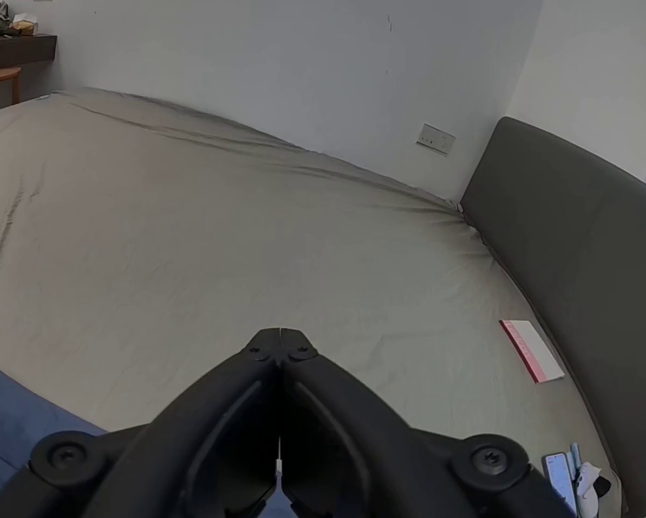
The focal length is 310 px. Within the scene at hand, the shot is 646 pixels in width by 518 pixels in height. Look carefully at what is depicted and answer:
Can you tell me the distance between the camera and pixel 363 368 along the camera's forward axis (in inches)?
19.53

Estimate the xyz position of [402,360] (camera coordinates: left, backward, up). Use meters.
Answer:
(-0.146, -0.539, -0.186)

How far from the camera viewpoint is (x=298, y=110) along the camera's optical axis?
1.21 meters

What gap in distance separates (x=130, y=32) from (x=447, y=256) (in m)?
1.61

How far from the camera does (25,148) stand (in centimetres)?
52.9

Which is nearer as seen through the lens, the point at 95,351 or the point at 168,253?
the point at 95,351

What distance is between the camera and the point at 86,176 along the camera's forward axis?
0.57 meters

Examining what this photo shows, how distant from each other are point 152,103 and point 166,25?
0.37m

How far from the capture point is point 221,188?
2.526 feet

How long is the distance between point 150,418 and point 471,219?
4.512ft

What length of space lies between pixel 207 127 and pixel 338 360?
1017mm

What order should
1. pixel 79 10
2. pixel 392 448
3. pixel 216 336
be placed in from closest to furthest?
pixel 392 448, pixel 216 336, pixel 79 10

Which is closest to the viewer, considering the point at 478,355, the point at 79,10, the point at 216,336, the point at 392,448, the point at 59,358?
the point at 392,448

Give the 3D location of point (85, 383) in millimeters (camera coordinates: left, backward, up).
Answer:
(281, -287, -171)

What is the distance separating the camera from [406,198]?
123.5 cm

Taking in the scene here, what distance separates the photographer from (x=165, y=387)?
343mm

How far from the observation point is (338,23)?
3.258ft

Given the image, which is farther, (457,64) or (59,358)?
(457,64)

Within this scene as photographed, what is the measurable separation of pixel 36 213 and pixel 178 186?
360 millimetres

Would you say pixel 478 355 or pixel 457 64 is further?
pixel 457 64

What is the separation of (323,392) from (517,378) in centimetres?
72.0

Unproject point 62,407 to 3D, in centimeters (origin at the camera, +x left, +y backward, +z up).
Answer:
(29.0, -24.9, -19.4)

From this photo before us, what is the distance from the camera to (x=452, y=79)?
1131 millimetres
